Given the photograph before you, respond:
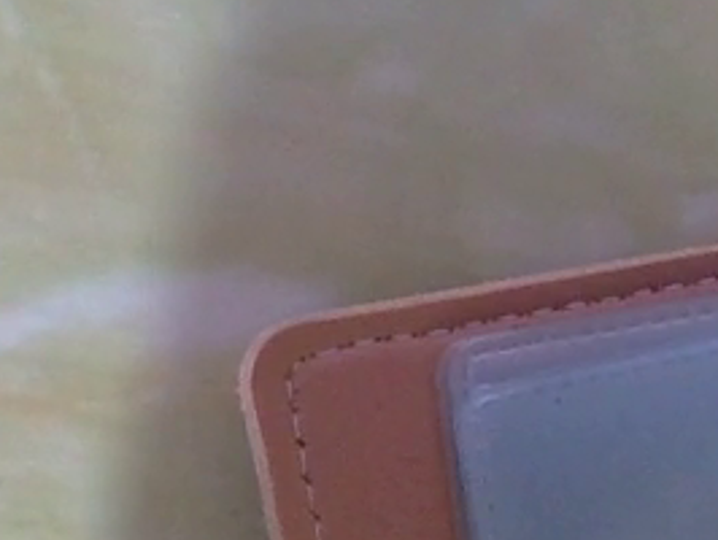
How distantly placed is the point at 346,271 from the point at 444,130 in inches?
0.57

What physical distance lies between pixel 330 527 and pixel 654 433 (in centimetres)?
3.0

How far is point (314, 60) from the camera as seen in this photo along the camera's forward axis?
9.1 cm

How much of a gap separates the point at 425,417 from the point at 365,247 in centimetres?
1.6

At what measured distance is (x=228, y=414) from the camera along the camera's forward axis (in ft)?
0.30

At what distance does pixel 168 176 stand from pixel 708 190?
0.155 ft

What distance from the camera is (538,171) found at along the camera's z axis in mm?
93

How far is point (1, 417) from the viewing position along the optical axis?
89 millimetres

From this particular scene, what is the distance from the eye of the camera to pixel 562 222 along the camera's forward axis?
0.308 ft

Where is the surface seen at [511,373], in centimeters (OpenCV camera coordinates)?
(1.3, 0.9, 8.9)

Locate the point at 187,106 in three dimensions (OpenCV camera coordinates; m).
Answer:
(-0.013, -0.013, 0.090)

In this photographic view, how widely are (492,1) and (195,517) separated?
0.05 metres

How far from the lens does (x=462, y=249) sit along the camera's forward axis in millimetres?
93

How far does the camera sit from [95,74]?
0.09m

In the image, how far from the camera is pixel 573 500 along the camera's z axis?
0.09 meters

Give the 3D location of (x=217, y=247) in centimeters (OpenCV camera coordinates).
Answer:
(-1.1, -0.2, 9.1)

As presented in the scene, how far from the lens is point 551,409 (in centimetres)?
8.9
